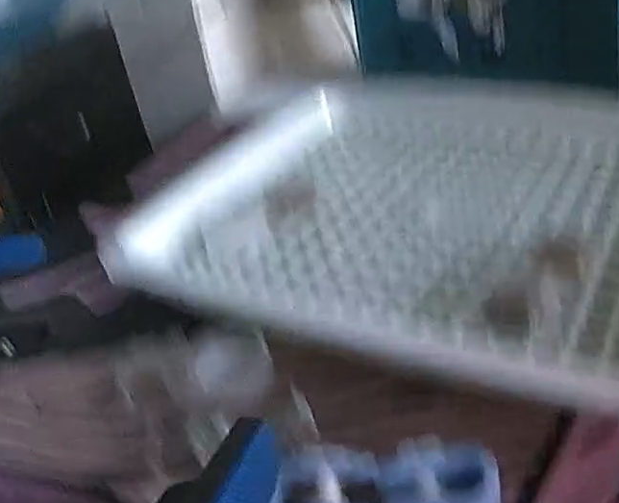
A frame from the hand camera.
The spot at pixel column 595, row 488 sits 175 millimeters from the camera.
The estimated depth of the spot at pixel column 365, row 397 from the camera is 242 millimeters.
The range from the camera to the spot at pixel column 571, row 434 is 197 millimeters.
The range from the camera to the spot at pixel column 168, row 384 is 279 millimeters.
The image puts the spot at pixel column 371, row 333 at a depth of 220 millimeters.
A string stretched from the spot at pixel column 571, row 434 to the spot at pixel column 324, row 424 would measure 99 millimeters.
